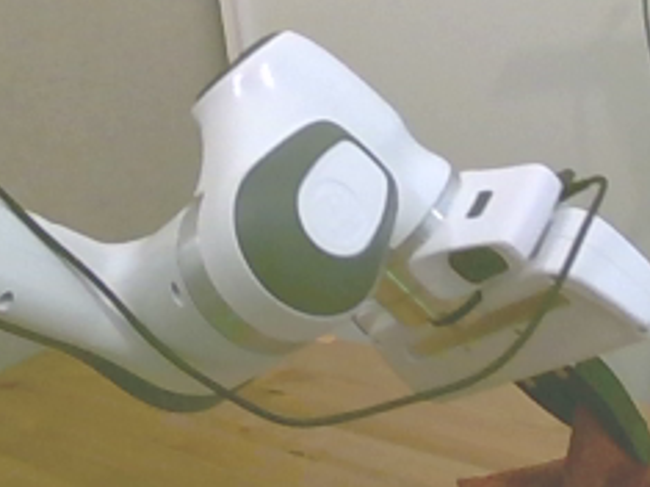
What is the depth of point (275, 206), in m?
0.506
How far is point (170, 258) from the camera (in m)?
0.548
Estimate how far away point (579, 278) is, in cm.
55.6
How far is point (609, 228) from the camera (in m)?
0.577
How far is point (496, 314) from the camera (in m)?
0.621
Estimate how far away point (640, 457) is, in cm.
65.9
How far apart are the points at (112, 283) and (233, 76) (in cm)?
12.9
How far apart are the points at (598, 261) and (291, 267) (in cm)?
16.9
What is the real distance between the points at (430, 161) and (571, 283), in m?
0.103
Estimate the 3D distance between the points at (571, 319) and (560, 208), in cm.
6.3
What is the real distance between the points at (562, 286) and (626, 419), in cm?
13.0
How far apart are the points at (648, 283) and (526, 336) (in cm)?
8.0
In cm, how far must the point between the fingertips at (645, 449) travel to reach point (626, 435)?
2.9
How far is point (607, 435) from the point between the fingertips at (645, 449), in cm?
3.1
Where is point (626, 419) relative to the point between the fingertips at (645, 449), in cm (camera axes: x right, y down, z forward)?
-1.7, -2.3, -1.8
